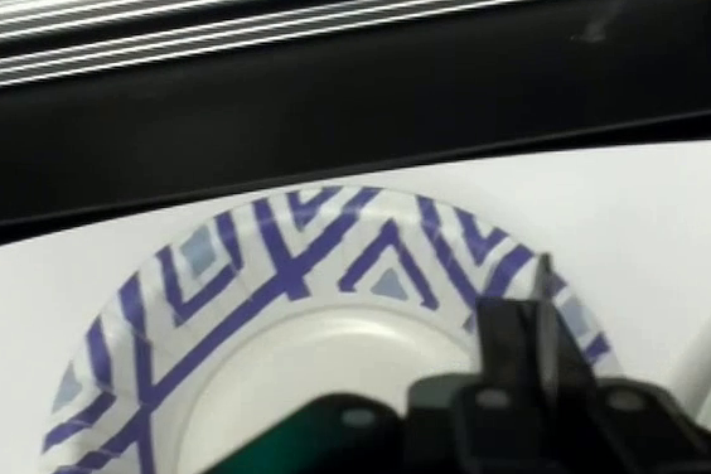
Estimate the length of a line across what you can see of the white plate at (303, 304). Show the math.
Physical size ≈ 12.8 cm
Opposite edges: (46, 432), (494, 226)
Size in the image = sqrt((494 - 46)^2 + (432 - 226)^2) = 493 px
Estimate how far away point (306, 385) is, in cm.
26.6
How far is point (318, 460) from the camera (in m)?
0.112
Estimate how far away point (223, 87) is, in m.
0.317
